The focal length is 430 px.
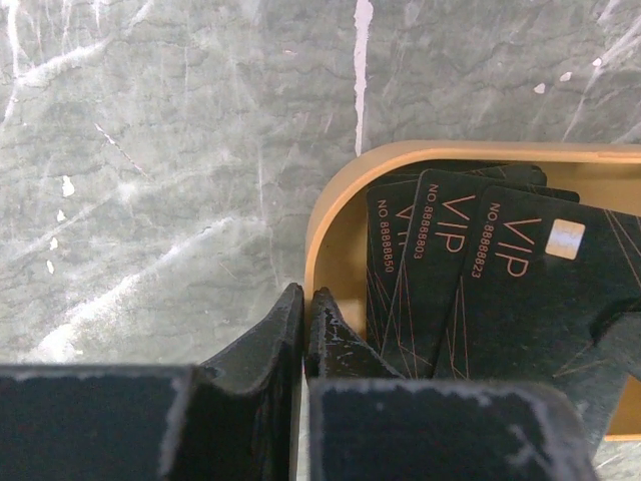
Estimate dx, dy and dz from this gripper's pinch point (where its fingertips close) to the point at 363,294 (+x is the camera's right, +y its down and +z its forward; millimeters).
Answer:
(19, 2, 12)

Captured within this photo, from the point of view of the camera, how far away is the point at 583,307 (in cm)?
12.6

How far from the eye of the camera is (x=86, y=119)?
14.3cm

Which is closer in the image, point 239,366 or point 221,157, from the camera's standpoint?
point 239,366

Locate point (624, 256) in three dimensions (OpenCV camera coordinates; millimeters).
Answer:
(87, 4, 121)

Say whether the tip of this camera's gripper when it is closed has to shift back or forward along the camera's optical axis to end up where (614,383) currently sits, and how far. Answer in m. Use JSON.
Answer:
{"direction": "back", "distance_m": 0.024}

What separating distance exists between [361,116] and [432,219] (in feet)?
0.156

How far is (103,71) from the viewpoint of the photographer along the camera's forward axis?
13.9cm

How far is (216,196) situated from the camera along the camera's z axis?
156 mm

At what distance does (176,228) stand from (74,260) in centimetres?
3.8

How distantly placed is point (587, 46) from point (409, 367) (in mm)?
136

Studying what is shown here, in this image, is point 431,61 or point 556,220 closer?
point 556,220

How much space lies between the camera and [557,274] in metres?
0.127

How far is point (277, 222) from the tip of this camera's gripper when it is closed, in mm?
31

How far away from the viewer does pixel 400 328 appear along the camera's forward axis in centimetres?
14.5

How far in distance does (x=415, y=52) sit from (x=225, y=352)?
0.120 meters

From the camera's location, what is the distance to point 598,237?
0.401 feet

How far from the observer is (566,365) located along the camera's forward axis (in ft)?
0.427

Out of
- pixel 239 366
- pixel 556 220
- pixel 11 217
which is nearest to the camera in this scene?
pixel 239 366

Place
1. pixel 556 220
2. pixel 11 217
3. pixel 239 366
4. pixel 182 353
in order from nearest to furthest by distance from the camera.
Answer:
1. pixel 239 366
2. pixel 556 220
3. pixel 11 217
4. pixel 182 353

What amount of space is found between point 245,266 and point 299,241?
23 mm

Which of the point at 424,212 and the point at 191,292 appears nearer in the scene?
the point at 424,212

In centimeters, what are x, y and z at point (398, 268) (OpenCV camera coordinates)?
(2.6, 0.9, 14.1)

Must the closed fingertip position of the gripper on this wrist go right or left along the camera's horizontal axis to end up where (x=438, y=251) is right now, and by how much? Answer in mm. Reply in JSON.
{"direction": "right", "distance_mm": 40}

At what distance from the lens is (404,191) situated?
13.6 cm

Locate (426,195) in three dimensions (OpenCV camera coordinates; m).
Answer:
(0.033, -0.014, 0.134)

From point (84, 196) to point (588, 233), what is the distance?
16.2cm
